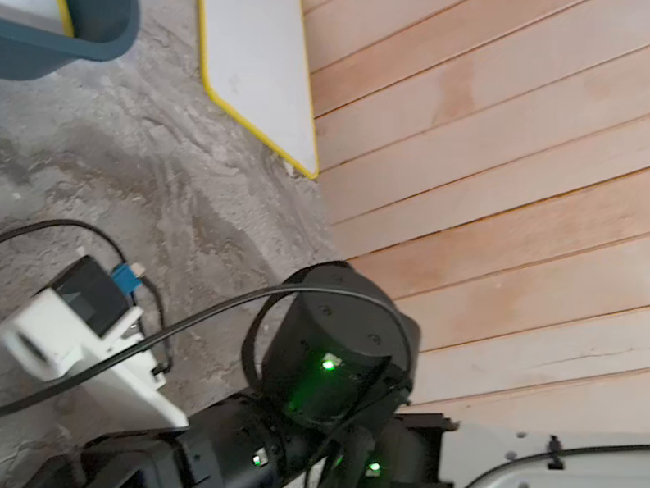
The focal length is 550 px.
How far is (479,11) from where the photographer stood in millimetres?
668

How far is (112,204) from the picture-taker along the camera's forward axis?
360mm

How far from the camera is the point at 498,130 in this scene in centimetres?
67.1

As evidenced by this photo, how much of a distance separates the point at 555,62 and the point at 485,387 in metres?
0.372

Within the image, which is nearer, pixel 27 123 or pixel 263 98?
pixel 27 123

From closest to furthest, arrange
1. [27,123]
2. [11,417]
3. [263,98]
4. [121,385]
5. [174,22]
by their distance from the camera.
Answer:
[121,385]
[11,417]
[27,123]
[174,22]
[263,98]

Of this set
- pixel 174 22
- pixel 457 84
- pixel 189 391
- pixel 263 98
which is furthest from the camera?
pixel 457 84

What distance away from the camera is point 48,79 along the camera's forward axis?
338mm

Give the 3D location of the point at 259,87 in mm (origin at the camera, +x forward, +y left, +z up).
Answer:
(582, 70, 151)

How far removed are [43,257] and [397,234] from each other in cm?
49.5

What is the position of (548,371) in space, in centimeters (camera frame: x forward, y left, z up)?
(67.2, -27.0, -14.6)

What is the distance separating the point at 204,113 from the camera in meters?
0.484

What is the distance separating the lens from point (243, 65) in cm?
56.2

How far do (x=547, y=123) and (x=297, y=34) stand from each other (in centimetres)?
32.0

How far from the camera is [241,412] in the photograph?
0.901 ft

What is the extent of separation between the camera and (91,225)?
33.8 cm

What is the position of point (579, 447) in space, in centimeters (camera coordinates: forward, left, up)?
(27.5, -12.7, -9.6)

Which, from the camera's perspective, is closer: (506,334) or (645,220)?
(645,220)

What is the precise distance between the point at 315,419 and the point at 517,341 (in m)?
0.483

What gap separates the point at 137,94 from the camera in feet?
1.344

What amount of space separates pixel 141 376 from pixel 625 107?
1.924 ft

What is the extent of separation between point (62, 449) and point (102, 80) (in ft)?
0.750

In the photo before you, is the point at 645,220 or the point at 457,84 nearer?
the point at 645,220
